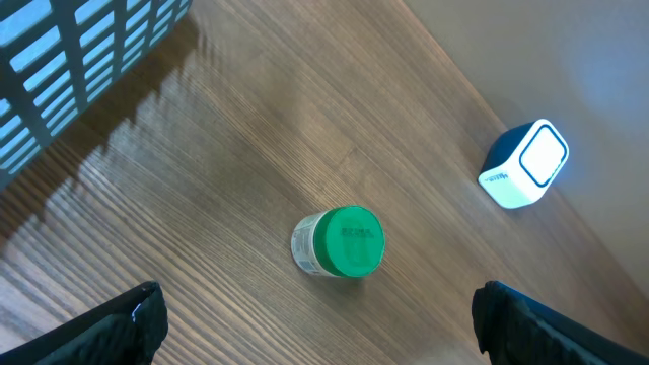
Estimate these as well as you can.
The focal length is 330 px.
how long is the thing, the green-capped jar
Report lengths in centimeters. 9.9 centimetres
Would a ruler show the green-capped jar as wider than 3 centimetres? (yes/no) yes
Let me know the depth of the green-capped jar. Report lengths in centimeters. 29.7 centimetres
